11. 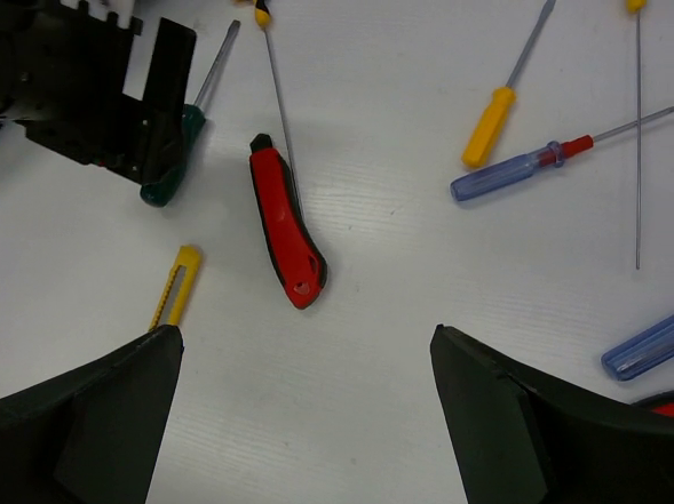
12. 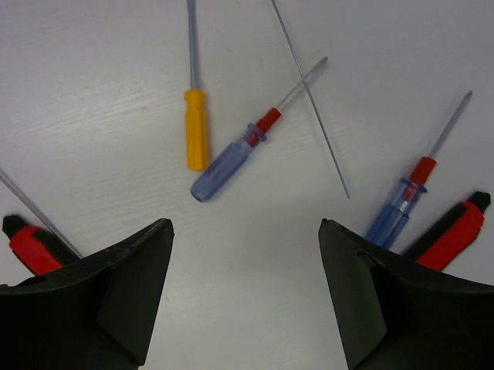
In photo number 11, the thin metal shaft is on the left.
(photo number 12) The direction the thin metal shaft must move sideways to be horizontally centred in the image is left.
